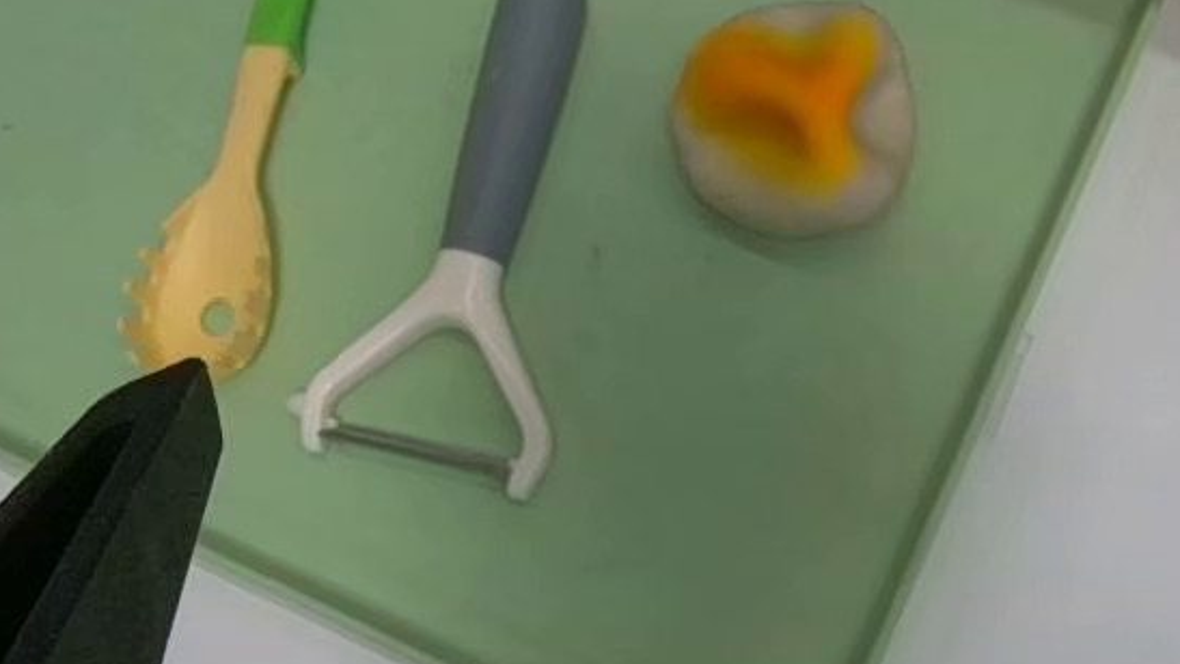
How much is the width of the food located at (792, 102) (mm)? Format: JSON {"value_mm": 58}
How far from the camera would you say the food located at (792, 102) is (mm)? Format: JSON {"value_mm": 325}
